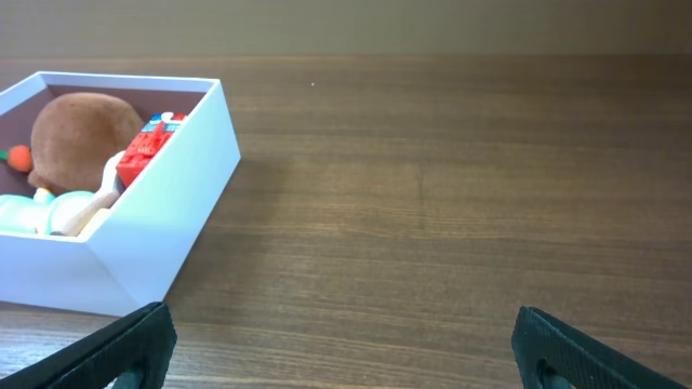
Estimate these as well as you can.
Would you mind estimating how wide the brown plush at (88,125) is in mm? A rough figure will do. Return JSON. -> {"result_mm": 64}
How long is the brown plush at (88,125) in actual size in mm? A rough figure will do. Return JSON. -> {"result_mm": 97}
